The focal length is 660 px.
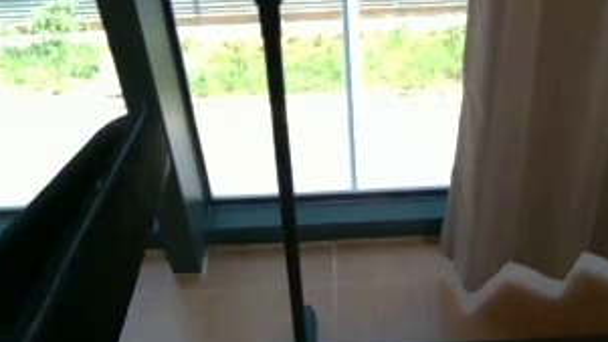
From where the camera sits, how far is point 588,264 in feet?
4.582

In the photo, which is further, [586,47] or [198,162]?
[198,162]

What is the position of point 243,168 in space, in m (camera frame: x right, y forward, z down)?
(-0.139, 1.555, -0.008)

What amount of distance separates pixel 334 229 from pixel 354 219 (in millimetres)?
57

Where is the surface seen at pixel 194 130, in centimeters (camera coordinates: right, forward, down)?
(-23.6, 146.5, -9.1)

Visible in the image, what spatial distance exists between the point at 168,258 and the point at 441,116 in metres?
0.708

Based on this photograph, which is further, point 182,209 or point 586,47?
point 182,209

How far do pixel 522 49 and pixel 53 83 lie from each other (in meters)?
0.977

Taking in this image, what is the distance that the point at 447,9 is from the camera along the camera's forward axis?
4.250ft

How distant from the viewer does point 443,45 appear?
1.349 m

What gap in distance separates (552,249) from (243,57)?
0.747m

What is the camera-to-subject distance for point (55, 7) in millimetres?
1342

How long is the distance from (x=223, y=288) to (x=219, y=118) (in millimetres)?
412

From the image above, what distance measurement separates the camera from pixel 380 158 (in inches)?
60.14

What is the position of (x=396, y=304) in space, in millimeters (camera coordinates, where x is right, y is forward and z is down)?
(206, 1456, 292)

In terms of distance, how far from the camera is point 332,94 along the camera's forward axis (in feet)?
4.662

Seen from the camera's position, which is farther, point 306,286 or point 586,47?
point 306,286

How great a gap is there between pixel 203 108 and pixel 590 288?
0.942 metres

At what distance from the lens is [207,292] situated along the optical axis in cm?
158.7

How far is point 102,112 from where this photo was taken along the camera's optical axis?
4.890ft

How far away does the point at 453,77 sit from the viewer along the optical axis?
140.0 cm
